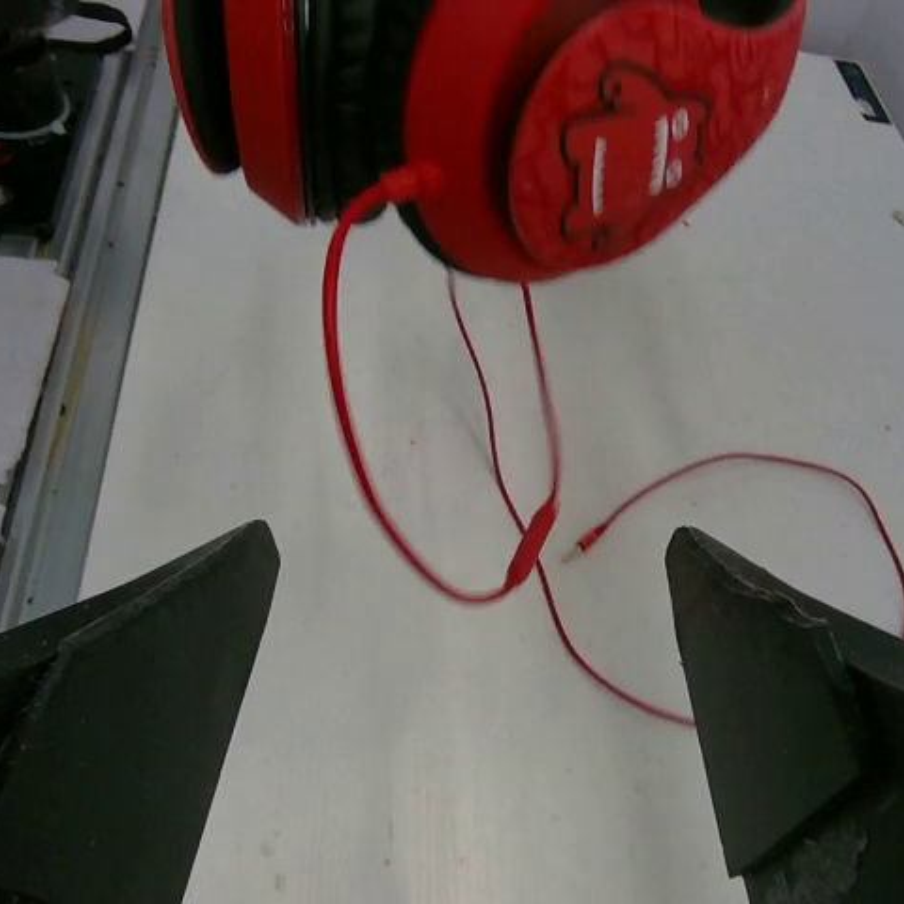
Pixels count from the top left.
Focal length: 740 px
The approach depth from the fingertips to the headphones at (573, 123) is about 68 mm.
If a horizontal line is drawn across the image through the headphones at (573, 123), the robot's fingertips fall below it.
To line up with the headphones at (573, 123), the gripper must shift right.
